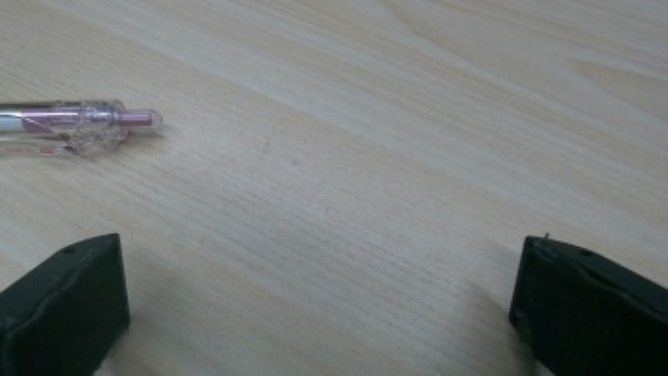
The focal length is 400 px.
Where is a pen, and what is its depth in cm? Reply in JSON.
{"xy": [69, 126], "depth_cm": 11.4}
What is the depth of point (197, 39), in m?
0.141
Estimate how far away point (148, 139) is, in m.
0.121
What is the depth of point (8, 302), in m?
0.058
